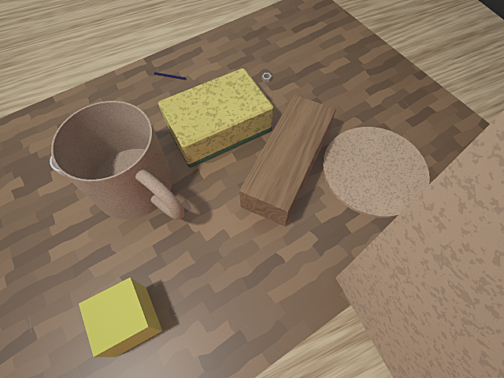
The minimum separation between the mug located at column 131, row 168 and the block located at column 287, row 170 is 5 cm.
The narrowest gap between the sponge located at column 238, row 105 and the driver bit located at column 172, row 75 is 5 cm.
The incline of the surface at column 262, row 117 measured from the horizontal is 89 degrees.
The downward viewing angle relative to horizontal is 62 degrees.
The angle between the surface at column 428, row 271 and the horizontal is 90 degrees.
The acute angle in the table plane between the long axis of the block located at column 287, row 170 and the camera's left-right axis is 64 degrees.
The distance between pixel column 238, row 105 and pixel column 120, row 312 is 20 cm.
